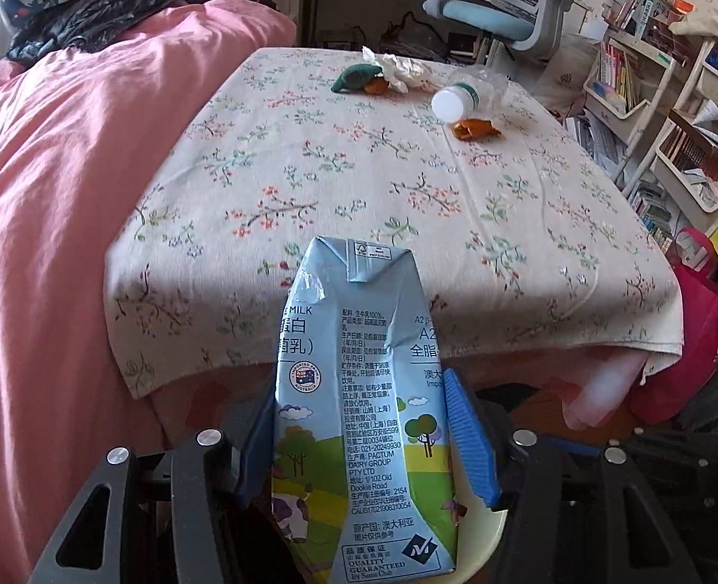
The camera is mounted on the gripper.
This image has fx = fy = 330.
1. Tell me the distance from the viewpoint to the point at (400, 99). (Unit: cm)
I'd estimate 35.2 cm.
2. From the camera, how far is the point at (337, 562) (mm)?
71 mm, roughly.
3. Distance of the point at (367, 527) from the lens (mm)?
Roughly 80 mm.
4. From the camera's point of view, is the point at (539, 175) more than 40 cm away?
no
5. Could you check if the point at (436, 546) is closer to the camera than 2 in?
no
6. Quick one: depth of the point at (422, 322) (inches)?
Somewhere near 4.9 in.
